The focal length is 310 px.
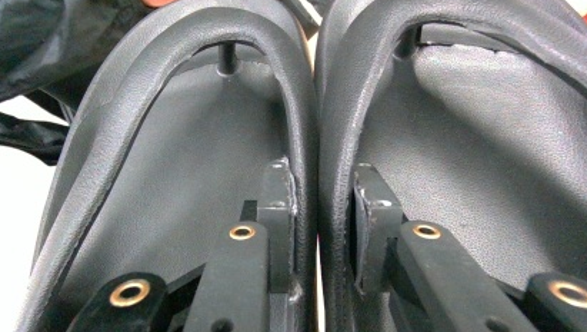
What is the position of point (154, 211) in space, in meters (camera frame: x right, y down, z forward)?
(-0.072, 0.023, 0.161)

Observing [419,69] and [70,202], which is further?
[419,69]

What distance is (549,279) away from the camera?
0.062 m

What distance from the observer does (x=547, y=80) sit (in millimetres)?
144

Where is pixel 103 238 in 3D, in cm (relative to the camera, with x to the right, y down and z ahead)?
(-9.4, 3.6, 15.1)

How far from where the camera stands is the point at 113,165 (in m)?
0.106

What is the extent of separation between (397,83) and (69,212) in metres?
0.154

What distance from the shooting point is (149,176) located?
0.168 metres

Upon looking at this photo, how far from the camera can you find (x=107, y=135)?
0.106 meters

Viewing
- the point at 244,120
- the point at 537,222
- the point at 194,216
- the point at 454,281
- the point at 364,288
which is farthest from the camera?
the point at 244,120

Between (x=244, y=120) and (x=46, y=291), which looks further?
(x=244, y=120)

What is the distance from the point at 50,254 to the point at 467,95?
0.613 feet

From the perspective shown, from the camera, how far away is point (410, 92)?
0.162 metres

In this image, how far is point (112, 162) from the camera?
10.6cm

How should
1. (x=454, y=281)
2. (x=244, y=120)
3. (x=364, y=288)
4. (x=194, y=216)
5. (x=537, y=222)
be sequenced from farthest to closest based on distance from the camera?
(x=244, y=120) > (x=194, y=216) > (x=537, y=222) > (x=364, y=288) > (x=454, y=281)

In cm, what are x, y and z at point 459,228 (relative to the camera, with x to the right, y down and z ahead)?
(6.4, 2.4, 12.0)

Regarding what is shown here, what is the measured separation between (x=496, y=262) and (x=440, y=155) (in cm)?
4.9

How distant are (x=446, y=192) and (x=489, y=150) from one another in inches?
1.30

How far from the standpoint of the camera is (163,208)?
0.161m

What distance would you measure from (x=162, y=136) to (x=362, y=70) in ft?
0.408

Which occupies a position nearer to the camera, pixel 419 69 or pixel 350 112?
pixel 350 112

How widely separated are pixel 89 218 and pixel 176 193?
6.0 cm

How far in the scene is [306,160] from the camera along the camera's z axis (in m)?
0.107
